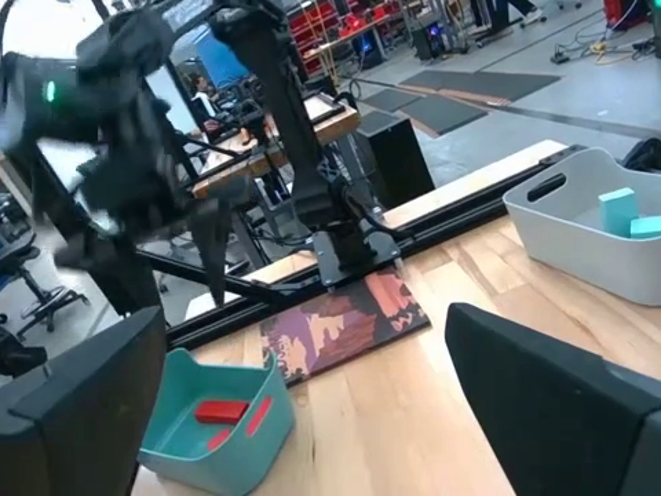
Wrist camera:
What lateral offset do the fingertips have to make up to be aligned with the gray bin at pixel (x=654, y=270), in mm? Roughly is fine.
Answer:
right: 321 mm
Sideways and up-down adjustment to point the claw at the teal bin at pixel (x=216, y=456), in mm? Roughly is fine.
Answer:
left: 63 mm and down: 273 mm
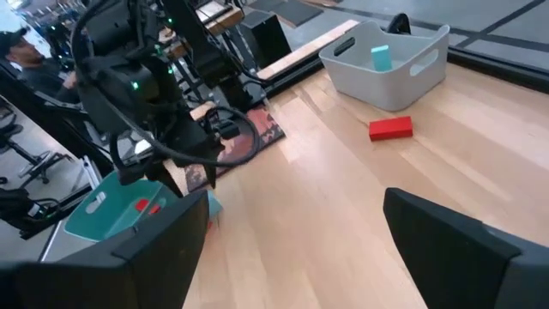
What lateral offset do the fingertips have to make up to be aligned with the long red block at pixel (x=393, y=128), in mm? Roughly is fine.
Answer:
right: 167 mm
